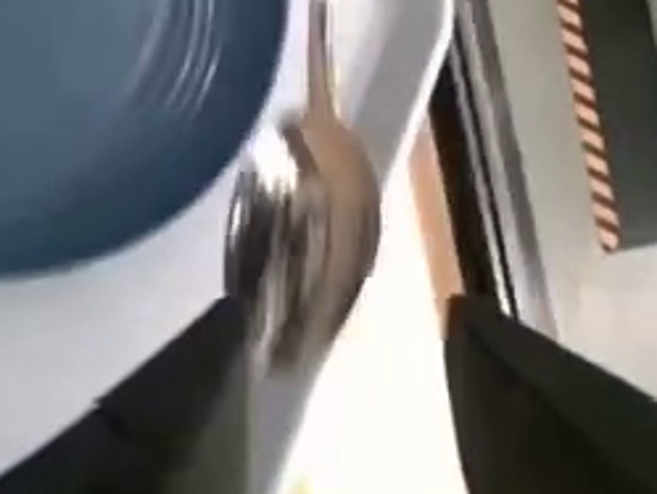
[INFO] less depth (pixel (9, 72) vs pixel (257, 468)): Pixel (9, 72).
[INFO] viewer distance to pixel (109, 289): 30.1 cm.
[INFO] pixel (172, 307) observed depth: 31.8 cm.
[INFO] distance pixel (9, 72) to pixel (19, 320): 8.4 cm.
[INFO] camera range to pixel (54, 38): 29.2 cm.
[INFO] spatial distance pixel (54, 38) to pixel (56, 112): 2.7 cm.
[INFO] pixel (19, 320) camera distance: 27.8 cm.
